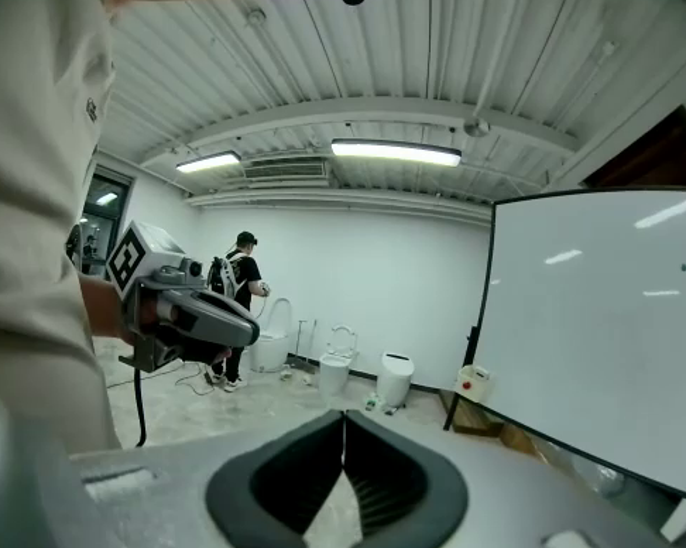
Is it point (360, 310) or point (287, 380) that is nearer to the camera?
point (287, 380)

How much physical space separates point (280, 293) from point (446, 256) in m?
2.599

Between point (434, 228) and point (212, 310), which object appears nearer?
point (212, 310)

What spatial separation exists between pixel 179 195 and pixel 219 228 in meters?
1.123

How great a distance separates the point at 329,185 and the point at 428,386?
10.458 feet

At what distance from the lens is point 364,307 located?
9.918 ft

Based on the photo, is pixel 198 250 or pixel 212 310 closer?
pixel 212 310

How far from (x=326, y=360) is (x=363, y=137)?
8.504ft

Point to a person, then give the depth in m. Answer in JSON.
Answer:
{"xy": [239, 273], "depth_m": 1.849}

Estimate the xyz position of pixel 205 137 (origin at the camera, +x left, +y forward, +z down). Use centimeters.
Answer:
(160.1, 209.8, -165.9)

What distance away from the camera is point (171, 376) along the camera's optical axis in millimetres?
1770

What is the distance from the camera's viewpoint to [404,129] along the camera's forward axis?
195.4 centimetres

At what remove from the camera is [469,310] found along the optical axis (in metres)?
2.689

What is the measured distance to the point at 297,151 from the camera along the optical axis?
2.485 metres

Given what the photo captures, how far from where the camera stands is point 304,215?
3469 mm

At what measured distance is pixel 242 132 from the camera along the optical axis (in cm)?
201.1

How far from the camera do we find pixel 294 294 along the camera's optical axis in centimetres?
329.4

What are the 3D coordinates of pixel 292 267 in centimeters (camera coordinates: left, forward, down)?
(80.0, 336.7, -11.0)
